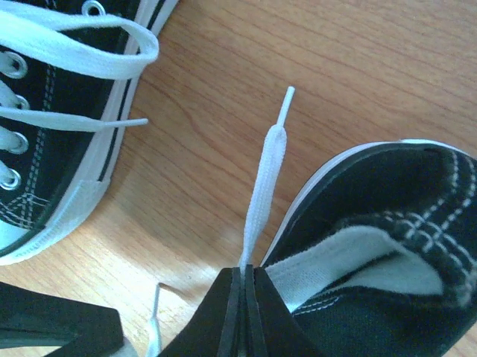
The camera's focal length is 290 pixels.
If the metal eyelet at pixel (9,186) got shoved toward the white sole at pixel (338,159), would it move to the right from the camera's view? Yes
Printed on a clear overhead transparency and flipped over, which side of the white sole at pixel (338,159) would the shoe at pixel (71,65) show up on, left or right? Right
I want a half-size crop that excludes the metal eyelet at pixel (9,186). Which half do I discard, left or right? Left
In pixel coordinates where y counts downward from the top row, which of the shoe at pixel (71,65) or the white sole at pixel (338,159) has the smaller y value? The shoe
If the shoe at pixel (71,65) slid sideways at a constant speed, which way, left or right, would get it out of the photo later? Right
